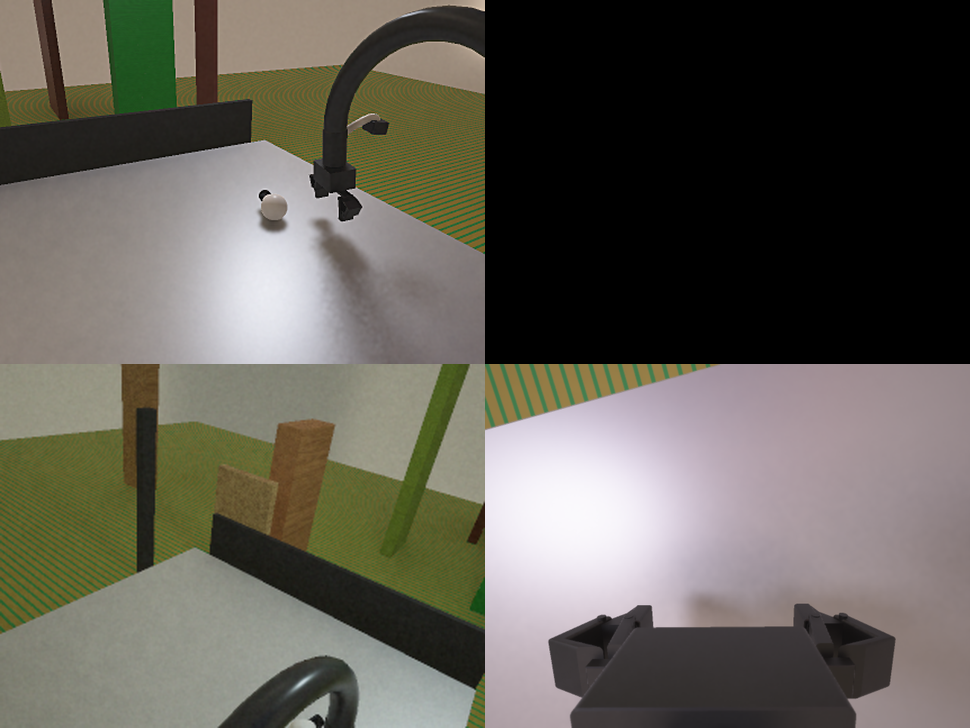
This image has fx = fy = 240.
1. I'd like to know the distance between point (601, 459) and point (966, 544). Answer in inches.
11.6
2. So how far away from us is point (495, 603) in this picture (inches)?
7.5
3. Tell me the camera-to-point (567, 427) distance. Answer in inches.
7.0
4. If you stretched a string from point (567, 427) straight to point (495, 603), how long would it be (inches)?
6.0
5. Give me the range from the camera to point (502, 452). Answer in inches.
7.1
